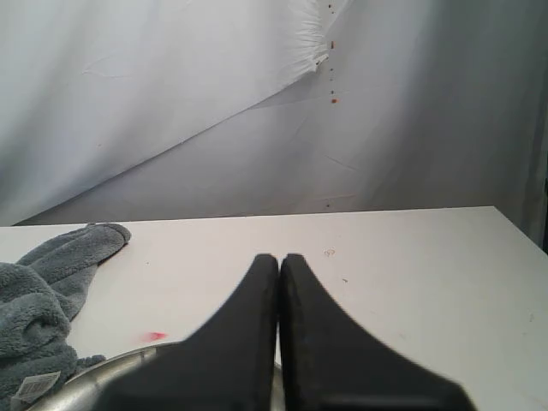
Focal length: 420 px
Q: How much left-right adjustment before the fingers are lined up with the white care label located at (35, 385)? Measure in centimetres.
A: left 19.5cm
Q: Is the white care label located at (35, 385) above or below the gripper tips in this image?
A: below
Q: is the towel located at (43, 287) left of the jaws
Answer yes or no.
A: yes
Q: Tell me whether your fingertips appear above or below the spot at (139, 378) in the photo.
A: above
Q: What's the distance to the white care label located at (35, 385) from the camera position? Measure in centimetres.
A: 35.0cm
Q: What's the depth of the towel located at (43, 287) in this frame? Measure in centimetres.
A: 42.3cm
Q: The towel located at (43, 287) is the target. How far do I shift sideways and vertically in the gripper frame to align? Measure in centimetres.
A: left 22.7cm / down 16.6cm
